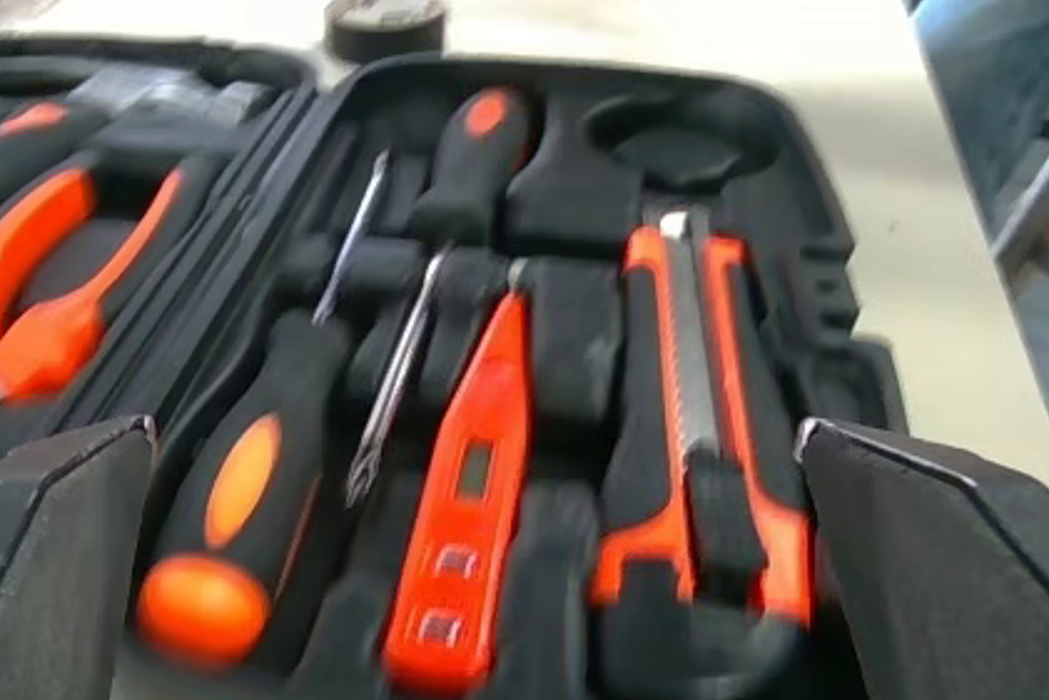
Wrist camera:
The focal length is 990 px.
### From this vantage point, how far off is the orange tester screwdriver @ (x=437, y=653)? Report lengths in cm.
~15.7cm

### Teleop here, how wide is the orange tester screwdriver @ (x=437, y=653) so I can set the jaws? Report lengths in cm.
~1.7cm

